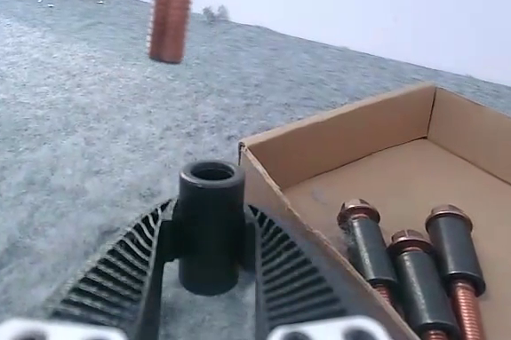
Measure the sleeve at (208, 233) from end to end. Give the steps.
Physical size ≈ 4.1 cm
Edges: (208, 161), (208, 295)
Size in the image = 295 − 161 = 134 px
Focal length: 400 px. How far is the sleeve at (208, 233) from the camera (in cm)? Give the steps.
Distance = focal length × physical size / size in the image = 400 × 4.1 / 134 = 12.2 cm
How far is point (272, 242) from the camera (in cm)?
10.7
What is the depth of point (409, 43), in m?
0.40
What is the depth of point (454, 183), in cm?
23.9
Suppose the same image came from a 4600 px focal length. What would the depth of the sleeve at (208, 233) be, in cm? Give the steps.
Distance = focal length × physical size / size in the image = 4600 × 4.1 / 134 = 140.7 cm
